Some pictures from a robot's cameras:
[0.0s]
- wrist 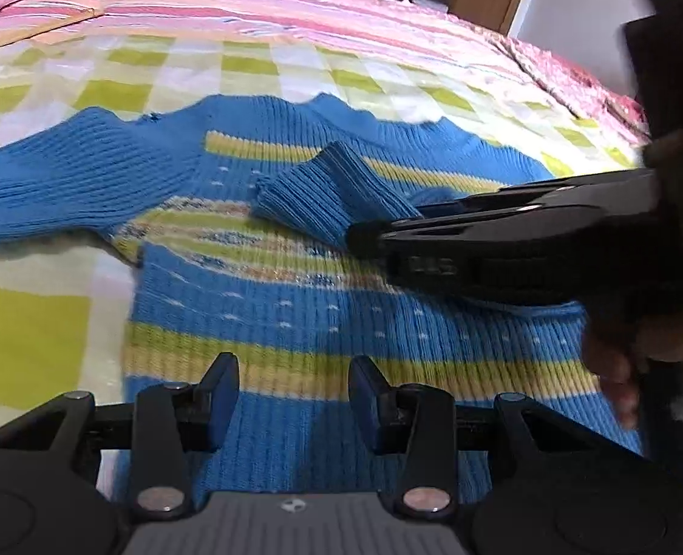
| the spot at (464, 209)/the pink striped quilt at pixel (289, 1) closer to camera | The spot at (464, 209) |
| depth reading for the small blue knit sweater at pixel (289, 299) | 20.6 cm |
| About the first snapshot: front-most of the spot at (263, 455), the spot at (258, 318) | The spot at (263, 455) |
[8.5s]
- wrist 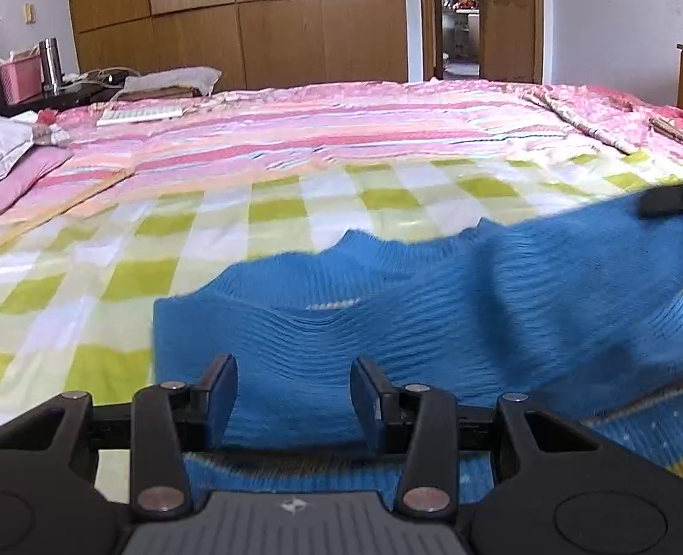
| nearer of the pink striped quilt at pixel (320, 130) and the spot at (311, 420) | The spot at (311, 420) |
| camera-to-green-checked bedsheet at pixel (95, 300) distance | 30.1 cm |
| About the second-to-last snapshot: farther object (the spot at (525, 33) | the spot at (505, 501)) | The spot at (525, 33) |
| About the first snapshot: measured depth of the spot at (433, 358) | 20.6 cm |
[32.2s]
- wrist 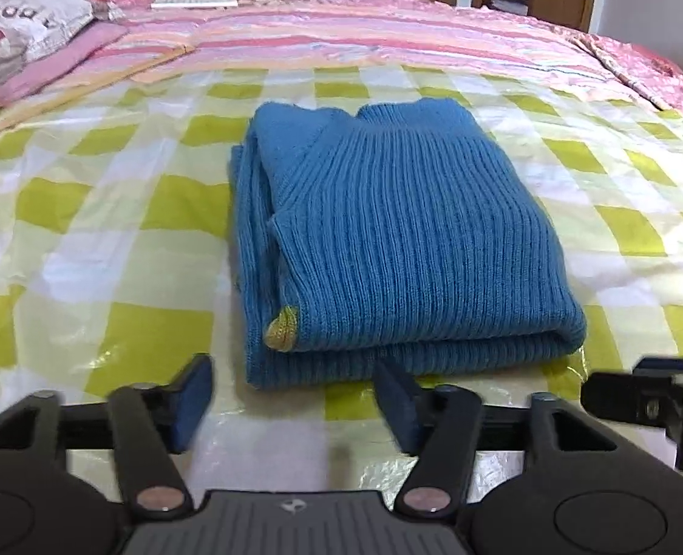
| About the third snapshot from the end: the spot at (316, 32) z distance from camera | 59.0 cm |
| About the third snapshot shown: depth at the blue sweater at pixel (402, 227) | 20.5 cm |
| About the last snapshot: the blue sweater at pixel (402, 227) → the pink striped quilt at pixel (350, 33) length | 61.7 cm |
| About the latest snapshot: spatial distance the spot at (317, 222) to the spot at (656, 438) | 21.2 cm |
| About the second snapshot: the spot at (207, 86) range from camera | 128.1 cm |
